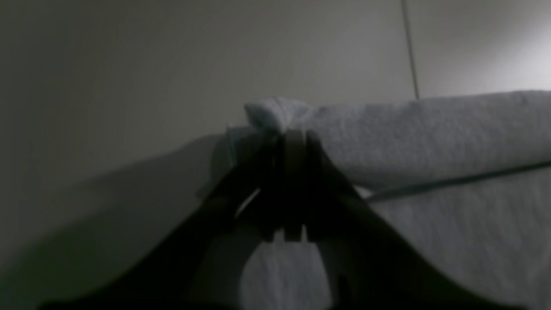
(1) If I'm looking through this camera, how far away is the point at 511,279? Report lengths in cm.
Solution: 13.2 cm
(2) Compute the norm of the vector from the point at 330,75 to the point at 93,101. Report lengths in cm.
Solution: 12.8 cm
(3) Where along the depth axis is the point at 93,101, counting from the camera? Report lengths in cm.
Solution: 13.8 cm
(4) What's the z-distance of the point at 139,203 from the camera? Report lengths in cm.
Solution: 13.2 cm
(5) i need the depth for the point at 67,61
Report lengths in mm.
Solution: 140 mm
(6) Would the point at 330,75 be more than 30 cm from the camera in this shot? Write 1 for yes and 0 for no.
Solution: 0
